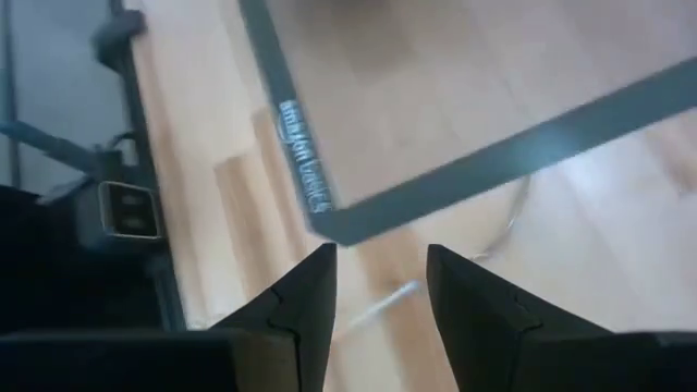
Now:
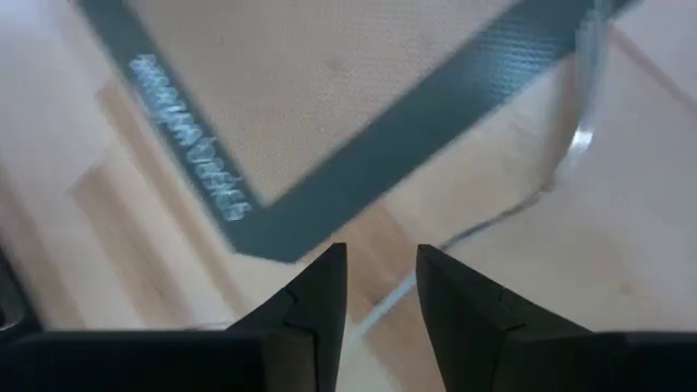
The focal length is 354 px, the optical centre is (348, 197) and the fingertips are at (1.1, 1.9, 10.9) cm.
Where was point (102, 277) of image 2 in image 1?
[217, 223]
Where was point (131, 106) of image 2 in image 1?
[272, 127]
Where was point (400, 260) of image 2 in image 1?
[413, 263]
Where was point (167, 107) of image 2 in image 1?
[295, 134]
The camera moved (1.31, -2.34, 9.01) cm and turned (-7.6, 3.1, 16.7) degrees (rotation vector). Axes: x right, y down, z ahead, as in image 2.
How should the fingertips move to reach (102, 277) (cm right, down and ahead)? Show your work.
Match in image 1: (217, 223)
Lens distortion: small
Without the rotation = (217, 223) rotated by (7.6, -3.1, -16.7) degrees = (203, 217)
Parallax in x = 203 - 102 = 101 px
Pixels from centre = 203 - 348 = -145 px
Depth = (focal length · move right - pixels from centre · move ahead) / parallax = (354 · 1.31 - (-145) · 9.01) / 101 = (463.74 - (-1306.45)) / 101 = 1770.19 / 101 = 17.5 cm
Right of the camera = (x - centre x) · depth / focal length = (102 - 348) · 17.5 / 354 = -12.2 cm
Down from the camera = (y - centre y) · depth / focal length = (277 - 197) · 17.5 / 354 = 4.0 cm
From the fingertips = (right, down, depth) - fingertips = (-12.2, 4.0, 17.5) - (1.1, 1.9, 10.9) = (-13.3, 2.1, 6.6) cm
If I closed now, would that point be between the fingertips? no
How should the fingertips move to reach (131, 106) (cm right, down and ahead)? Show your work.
Match in image 1: (272, 127)
Lens distortion: small
Without the rotation = (272, 127) rotated by (7.6, -3.1, -16.7) degrees = (224, 105)
Parallax in x = 224 - 131 = 93 px
Pixels from centre = 224 - 348 = -124 px
Depth = (focal length · move right - pixels from centre · move ahead) / parallax = (354 · 1.31 - (-124) · 9.01) / 93 = (463.74 - (-1117.24)) / 93 = 1580.98 / 93 = 17.0 cm
Right of the camera ≈ -10.6 cm
Down from the camera ≈ -4.4 cm
From the fingertips = (right, down, depth) - fingertips = (-10.6, -4.4, 17.0) - (1.1, 1.9, 10.9) = (-11.7, -6.3, 6.1) cm
If I closed now, would that point be between the fingertips? no
